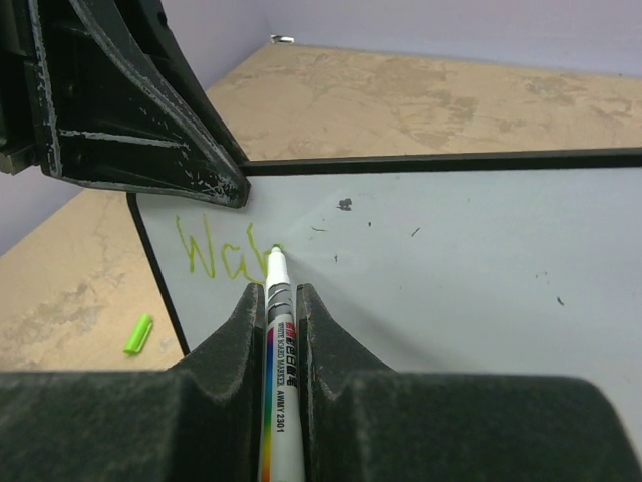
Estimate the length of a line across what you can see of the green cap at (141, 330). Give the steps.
Physical size ≈ 4.1 cm
Edge pixels: (130, 354), (150, 315)
Size in the image = √((150 − 130)² + (354 − 315)²) = 44 px
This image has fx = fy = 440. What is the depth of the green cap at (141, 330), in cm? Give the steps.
Depth = focal length × physical size ÷ size in the image = 440 × 4.1 ÷ 44 = 41.0 cm
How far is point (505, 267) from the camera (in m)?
0.155
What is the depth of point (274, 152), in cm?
57.0
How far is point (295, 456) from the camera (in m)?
0.082
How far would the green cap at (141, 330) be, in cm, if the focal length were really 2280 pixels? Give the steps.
Depth = focal length × physical size ÷ size in the image = 2280 × 4.1 ÷ 44 = 212.5 cm
